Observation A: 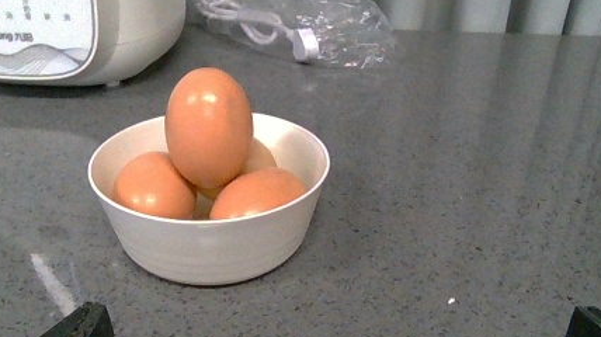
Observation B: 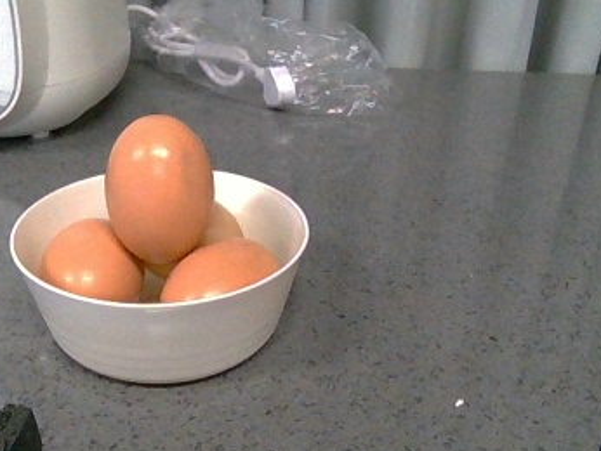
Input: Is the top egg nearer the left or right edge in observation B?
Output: left
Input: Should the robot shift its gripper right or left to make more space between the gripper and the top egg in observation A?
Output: right
